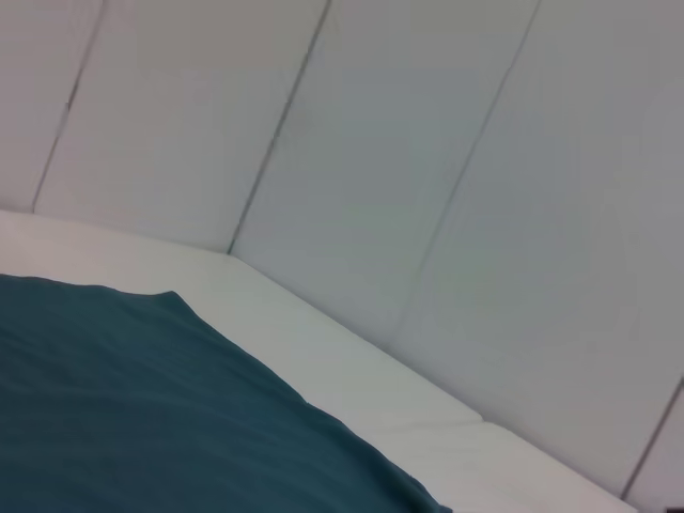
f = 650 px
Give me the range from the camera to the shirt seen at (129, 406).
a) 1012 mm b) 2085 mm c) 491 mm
c) 491 mm
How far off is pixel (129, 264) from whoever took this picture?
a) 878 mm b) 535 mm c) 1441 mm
a) 878 mm
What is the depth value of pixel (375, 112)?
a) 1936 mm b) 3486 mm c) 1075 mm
c) 1075 mm
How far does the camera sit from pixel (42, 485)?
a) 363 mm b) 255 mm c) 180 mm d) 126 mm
a) 363 mm
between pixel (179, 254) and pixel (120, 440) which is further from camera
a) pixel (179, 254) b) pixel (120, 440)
a) pixel (179, 254)
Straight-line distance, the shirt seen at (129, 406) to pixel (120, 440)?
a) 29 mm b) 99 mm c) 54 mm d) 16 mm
c) 54 mm
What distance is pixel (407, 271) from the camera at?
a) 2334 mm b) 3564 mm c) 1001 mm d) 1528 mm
c) 1001 mm
